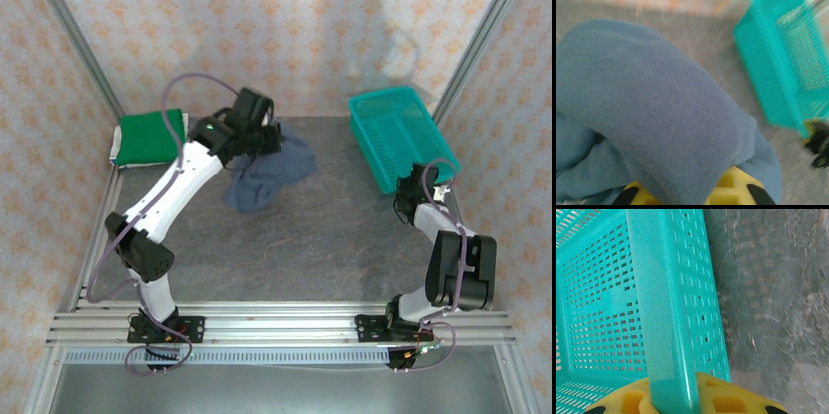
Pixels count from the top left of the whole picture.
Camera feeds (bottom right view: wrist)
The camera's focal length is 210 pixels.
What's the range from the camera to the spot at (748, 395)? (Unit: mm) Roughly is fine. 72 millimeters.
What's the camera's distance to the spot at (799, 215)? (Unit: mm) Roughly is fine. 122 millimeters.
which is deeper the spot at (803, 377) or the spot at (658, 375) The spot at (803, 377).
